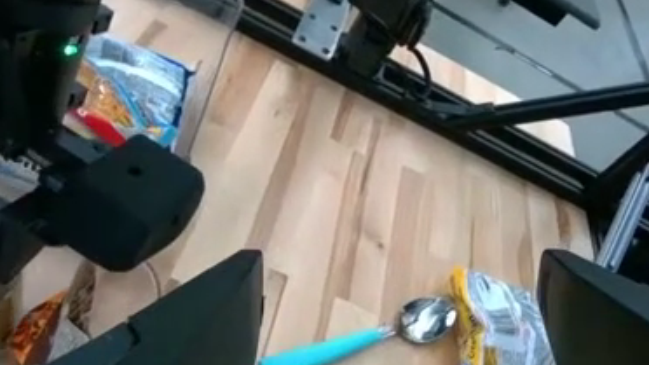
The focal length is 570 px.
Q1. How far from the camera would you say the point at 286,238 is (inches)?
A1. 19.7 in

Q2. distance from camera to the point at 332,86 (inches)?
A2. 26.1 in

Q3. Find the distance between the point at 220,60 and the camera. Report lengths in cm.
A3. 60.7 cm

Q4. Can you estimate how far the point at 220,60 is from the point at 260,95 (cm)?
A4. 5.8 cm

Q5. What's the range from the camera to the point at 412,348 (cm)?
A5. 48.5 cm

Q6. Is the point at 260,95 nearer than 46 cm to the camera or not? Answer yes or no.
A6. no

